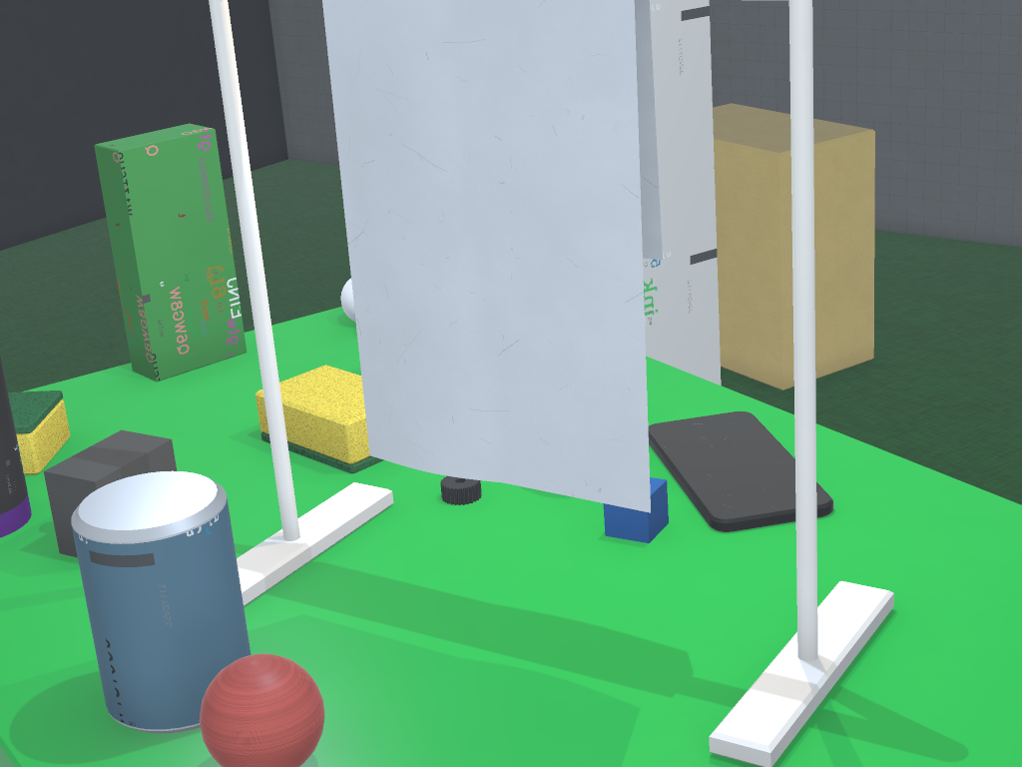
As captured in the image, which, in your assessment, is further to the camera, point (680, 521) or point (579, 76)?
point (680, 521)

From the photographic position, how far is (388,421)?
2.830ft

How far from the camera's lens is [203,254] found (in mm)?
1256

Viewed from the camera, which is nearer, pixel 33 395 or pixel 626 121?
pixel 626 121

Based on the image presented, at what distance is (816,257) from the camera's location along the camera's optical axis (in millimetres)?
3259

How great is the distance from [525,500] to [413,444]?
16.6 centimetres

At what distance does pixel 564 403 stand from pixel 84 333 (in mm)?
3394

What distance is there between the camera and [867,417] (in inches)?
123.90

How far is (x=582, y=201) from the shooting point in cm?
75.4

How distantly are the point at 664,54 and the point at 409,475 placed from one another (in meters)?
1.50

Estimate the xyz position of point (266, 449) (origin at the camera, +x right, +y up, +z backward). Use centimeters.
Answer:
(-16.7, -4.6, -111.2)

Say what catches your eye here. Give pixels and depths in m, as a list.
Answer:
- ball [261,713]: 0.716 m
- gear [460,490]: 1.003 m

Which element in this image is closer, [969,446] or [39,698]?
[39,698]

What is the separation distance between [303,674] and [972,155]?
143.62 inches

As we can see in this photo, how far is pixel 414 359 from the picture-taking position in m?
0.84

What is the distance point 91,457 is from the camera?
97.9cm

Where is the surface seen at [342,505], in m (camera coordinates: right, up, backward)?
(-0.103, -0.075, -0.989)

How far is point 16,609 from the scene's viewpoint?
920 millimetres
